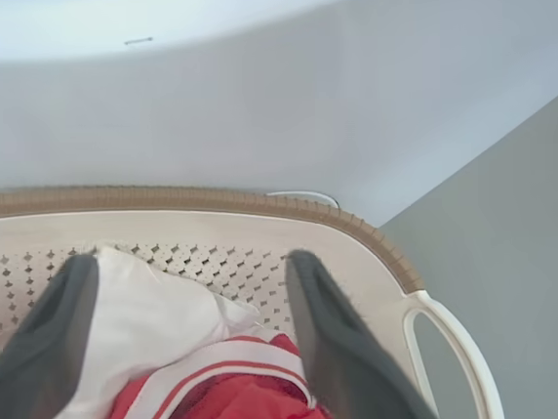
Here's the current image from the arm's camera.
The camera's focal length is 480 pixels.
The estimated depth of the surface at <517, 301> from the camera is 547 millimetres.
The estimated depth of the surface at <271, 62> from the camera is 193 millimetres.
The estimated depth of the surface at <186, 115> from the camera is 210 millimetres.
